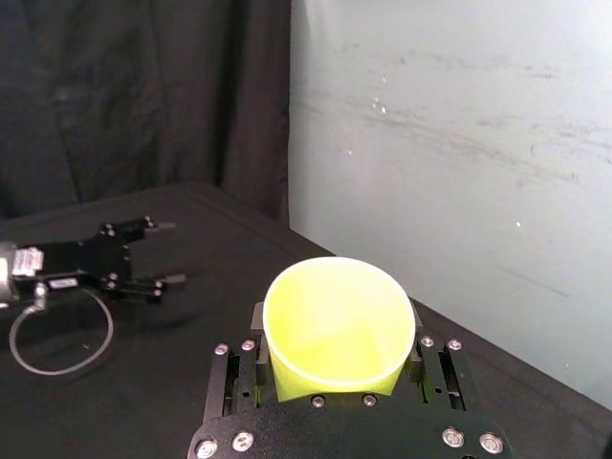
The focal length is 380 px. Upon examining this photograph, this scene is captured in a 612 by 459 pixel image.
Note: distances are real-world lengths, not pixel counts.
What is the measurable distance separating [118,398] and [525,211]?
0.630 metres

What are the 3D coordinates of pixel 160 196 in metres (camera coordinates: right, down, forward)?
(-0.316, -0.083, 0.793)

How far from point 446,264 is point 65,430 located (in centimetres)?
66.9

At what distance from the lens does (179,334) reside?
1.445 ft

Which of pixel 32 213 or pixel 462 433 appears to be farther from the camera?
pixel 32 213

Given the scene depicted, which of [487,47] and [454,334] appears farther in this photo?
[487,47]

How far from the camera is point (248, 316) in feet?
1.544

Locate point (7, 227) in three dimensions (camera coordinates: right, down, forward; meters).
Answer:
(-0.528, -0.015, 0.651)

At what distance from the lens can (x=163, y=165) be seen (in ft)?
2.688

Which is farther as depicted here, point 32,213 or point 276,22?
point 276,22

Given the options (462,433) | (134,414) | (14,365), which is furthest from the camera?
(14,365)

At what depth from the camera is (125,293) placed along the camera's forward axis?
36.1 cm

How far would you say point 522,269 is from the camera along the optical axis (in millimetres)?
648

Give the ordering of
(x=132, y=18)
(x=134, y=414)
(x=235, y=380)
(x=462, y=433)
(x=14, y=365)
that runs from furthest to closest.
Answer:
(x=132, y=18), (x=14, y=365), (x=134, y=414), (x=235, y=380), (x=462, y=433)

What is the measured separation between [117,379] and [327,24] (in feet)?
2.574

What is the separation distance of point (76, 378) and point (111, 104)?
52.8 centimetres

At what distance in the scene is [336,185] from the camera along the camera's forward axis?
95.3cm

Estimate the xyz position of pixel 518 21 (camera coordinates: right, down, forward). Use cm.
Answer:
(30.5, -31.3, 54.5)

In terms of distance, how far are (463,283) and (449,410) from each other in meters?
0.683

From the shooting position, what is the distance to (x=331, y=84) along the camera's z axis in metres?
0.864

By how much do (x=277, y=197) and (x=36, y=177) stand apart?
484 mm

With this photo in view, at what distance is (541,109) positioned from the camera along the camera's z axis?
0.556 metres

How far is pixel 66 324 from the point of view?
444 mm
